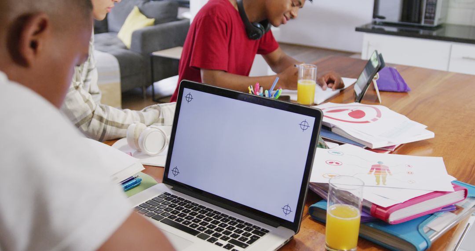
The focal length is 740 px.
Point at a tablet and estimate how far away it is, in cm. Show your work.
Position in the image: (368, 75)
Edge pixels: (355, 101), (379, 53)
Size in pixels = sqrt((379 - 355)^2 + (101 - 53)^2) = 54 px
Physical size: about 17.9 cm
Distance from the camera = focal length * physical size / size in pixels = 740 * 17.9 / 54 = 245.3 cm
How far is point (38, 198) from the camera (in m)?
1.22
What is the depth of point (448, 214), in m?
1.73
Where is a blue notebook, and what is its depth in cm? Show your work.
Position in the image: (336, 137)
Edge pixels: (320, 131), (363, 147)
Size in pixels = sqrt((363 - 320)^2 + (147 - 131)^2) = 46 px
Physical size: about 13.3 cm
Distance from the camera = focal length * physical size / size in pixels = 740 * 13.3 / 46 = 214.0 cm
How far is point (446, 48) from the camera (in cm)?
359.2
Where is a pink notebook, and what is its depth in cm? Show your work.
Position in the image: (419, 205)
Edge pixels: (373, 216), (467, 192)
Size in pixels = sqrt((467 - 373)^2 + (216 - 192)^2) = 97 px
Physical size: about 22.2 cm
Distance from the camera = focal length * physical size / size in pixels = 740 * 22.2 / 97 = 169.4 cm
